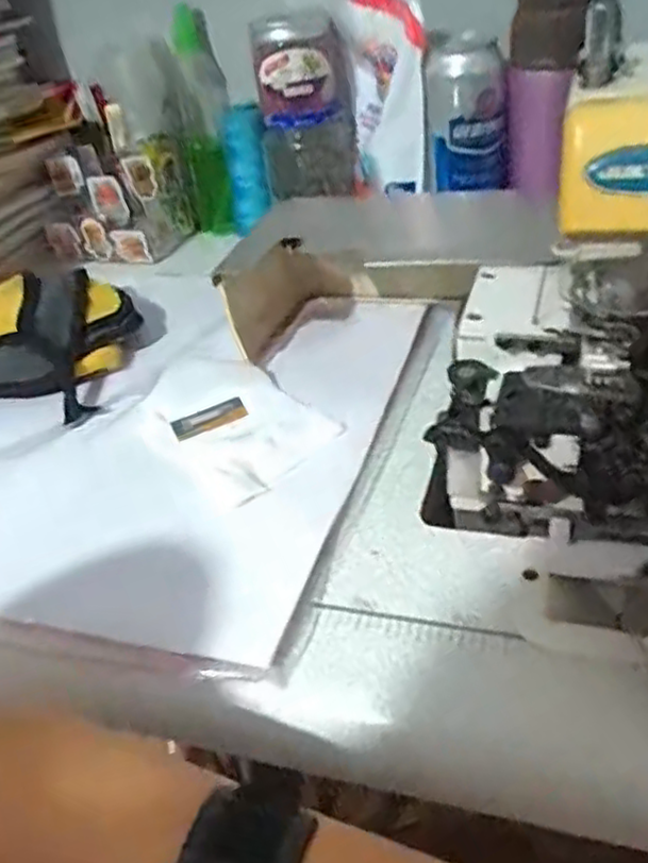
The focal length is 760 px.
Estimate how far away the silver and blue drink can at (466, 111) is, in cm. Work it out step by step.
Edge pixels: (464, 31), (471, 191)
Real span ~ 13.1 cm
Span in pixels = sqrt((471 - 464)**2 + (191 - 31)**2) = 160 px
Depth = focal length * real span / span in pixels = 760 * 13.1 / 160 = 62.2 cm
